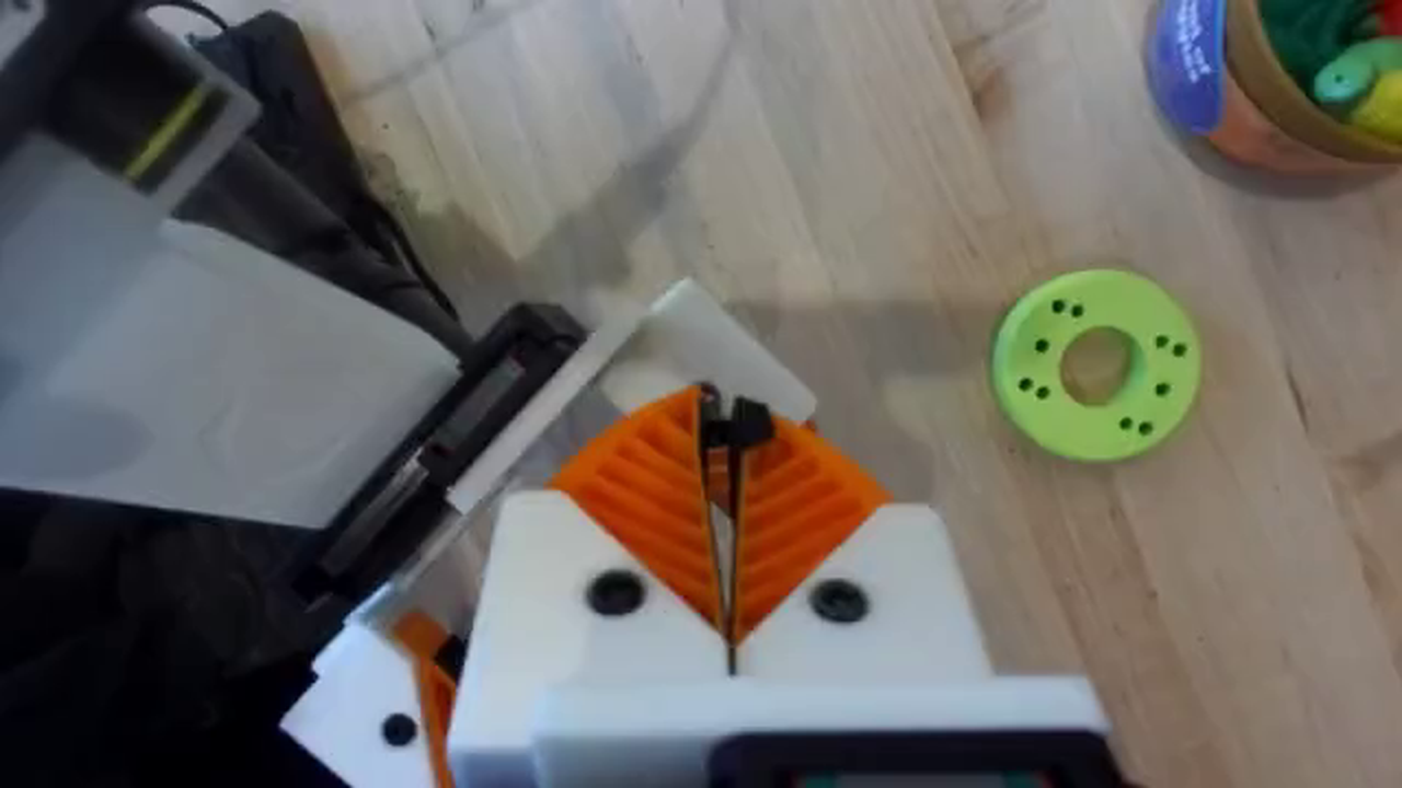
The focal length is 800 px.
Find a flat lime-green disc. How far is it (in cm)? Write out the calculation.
Pixel: (1096, 360)
Endpoints: (993, 365), (1199, 365)
Apparent size = 1199 - 993 = 206 px
Real size ≈ 9.0 cm
Depth = focal length · real size / apparent size = 800 · 9.0 / 206 = 35.0 cm
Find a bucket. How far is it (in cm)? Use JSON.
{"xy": [1282, 99], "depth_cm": 27.9}
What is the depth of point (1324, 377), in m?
0.374
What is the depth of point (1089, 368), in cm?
38.0
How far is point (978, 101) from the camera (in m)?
0.374
